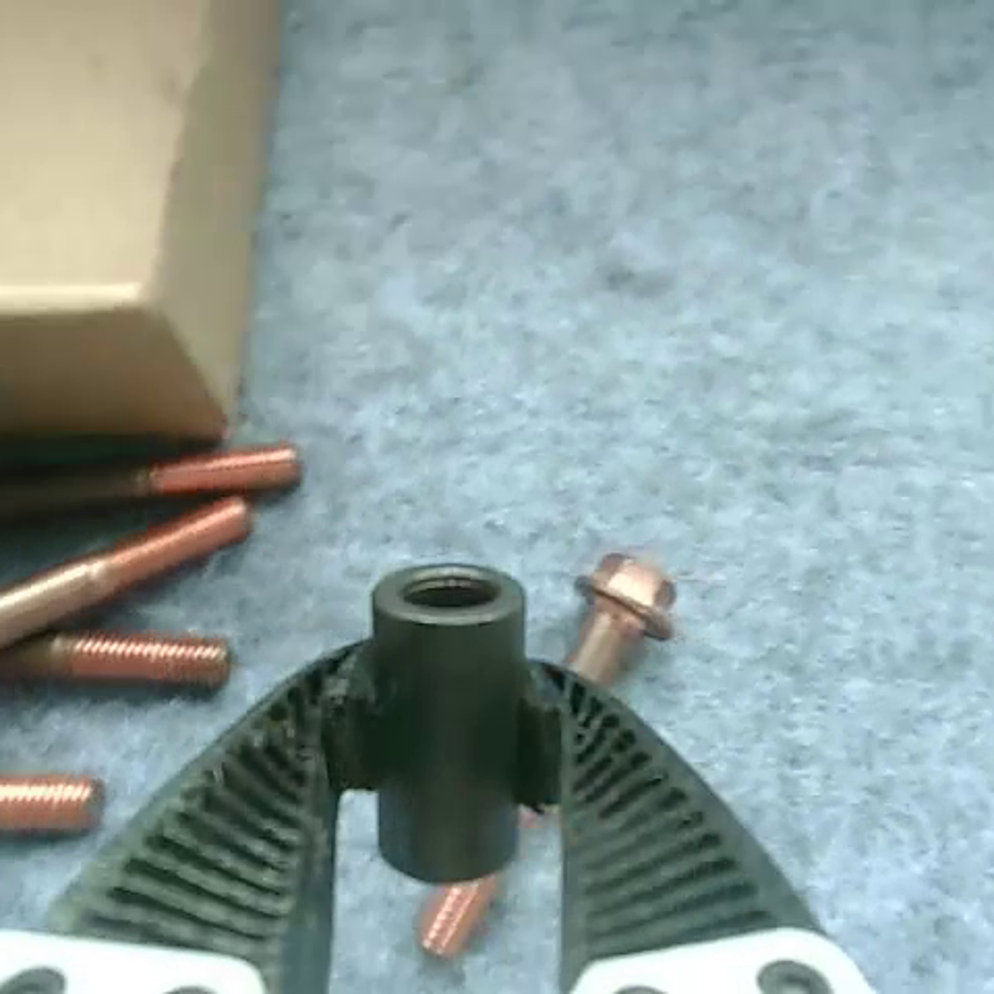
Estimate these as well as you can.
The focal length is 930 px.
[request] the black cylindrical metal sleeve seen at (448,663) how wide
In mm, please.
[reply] 17 mm
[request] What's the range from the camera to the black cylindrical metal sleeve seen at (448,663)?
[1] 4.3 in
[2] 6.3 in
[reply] 1
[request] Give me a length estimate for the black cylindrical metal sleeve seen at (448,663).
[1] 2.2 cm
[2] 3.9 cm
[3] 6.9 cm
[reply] 2
